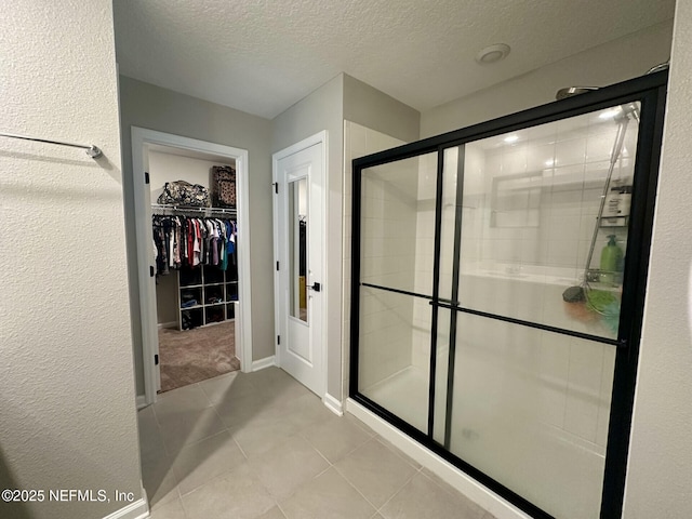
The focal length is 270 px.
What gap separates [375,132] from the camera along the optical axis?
2117 millimetres

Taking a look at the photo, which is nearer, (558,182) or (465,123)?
(558,182)

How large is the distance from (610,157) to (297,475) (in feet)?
7.33

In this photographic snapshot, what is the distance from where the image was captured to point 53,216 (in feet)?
3.43

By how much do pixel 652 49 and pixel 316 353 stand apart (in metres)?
2.79

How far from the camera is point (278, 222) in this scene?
2621 mm

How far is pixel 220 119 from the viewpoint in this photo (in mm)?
2316

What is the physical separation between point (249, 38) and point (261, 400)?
8.15 ft

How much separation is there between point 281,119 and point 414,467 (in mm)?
2805

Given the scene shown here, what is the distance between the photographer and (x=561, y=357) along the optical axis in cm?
156

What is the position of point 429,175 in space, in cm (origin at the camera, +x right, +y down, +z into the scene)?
(67, -67, 218)

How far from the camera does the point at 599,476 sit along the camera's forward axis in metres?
1.17

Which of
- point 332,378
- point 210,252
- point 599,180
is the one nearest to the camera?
point 599,180

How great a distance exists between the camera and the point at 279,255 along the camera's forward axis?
2.68m

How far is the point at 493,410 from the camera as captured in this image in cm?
162

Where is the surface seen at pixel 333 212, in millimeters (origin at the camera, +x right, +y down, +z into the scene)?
(-93, -351, 2043)

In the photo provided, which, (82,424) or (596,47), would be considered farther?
(596,47)

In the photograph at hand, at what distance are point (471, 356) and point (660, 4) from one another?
6.55 feet

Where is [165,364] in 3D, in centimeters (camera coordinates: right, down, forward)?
(-184, 108, 279)

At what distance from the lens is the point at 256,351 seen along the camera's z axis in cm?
270

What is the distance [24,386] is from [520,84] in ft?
10.1

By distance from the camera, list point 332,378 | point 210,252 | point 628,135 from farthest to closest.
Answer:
point 210,252 > point 332,378 > point 628,135
